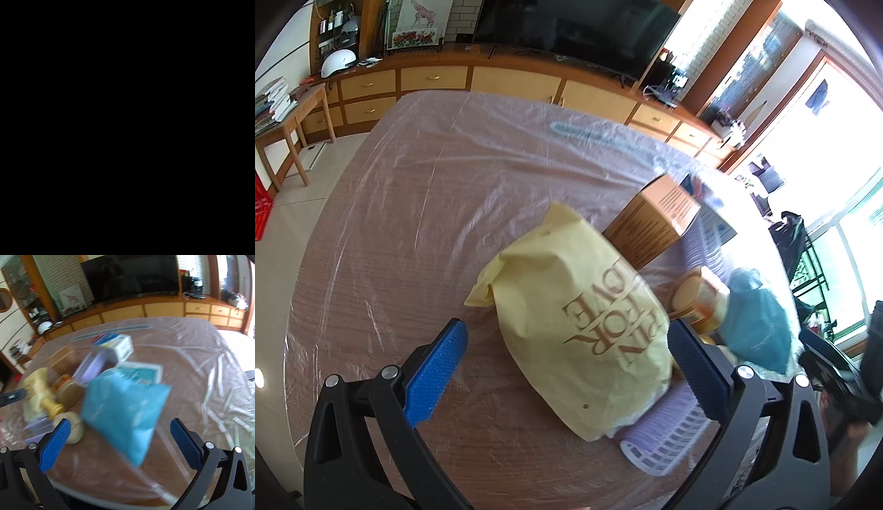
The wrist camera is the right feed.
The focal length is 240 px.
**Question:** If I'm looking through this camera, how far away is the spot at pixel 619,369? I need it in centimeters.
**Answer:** 10.9 cm.

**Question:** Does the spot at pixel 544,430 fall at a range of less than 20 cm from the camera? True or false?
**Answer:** True.

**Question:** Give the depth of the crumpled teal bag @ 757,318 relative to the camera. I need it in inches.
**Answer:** 6.6 in.

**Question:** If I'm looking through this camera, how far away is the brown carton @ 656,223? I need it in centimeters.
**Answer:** 16.6 cm.

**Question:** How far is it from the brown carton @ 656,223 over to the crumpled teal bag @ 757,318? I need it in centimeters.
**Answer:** 14.1 cm.

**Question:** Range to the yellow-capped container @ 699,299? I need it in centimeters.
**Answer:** 16.2 cm.

